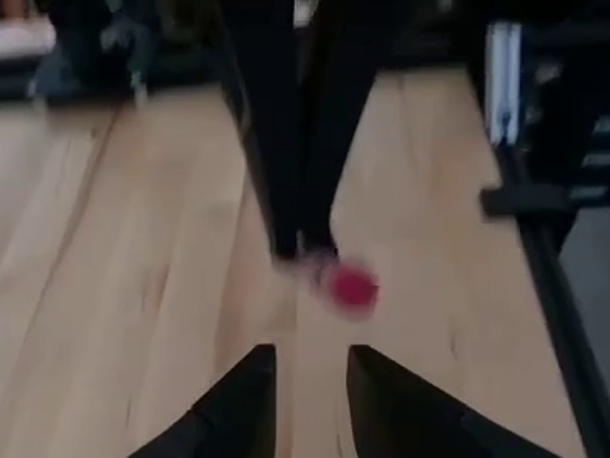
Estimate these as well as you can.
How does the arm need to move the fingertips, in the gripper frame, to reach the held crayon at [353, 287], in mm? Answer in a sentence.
Measured from the fingertips in the gripper frame, the held crayon at [353, 287] lies 4 mm to the right, 24 mm up and 11 mm back.
